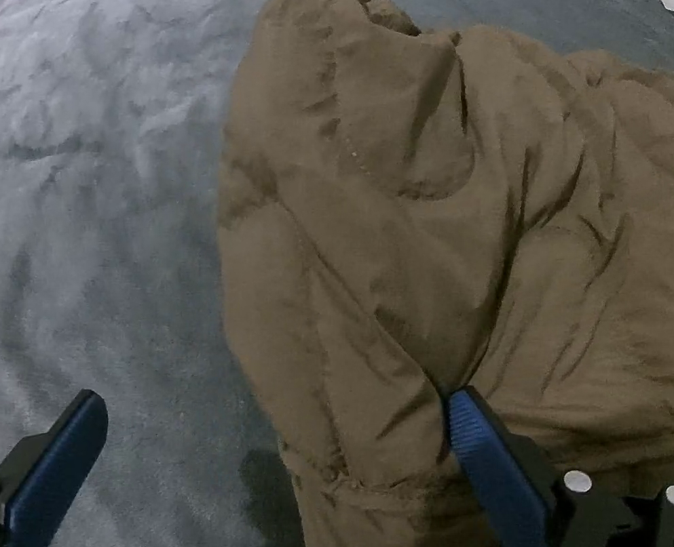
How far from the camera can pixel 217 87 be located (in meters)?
0.278

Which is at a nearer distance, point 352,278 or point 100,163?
point 352,278

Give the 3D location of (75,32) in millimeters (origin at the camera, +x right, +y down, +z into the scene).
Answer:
(-290, -289, 354)

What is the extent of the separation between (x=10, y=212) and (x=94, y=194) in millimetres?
60

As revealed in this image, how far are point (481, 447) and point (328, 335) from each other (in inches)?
2.27

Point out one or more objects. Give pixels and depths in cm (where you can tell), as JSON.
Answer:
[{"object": "brown puffer jacket", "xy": [476, 224]}, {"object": "grey blanket", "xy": [0, 198], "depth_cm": 20.3}]

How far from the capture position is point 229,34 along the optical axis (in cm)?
34.2

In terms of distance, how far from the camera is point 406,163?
139 mm

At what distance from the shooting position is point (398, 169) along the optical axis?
0.139 metres

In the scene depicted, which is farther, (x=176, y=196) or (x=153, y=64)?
(x=153, y=64)

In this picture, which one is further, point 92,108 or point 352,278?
point 92,108

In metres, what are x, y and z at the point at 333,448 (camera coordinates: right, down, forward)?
(0.000, 0.054, 0.122)

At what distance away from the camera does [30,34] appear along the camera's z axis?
0.364 m

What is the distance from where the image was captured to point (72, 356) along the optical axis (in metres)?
0.167

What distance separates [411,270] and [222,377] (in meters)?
0.096

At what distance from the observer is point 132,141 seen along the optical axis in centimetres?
23.4

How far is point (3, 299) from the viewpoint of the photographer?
171mm
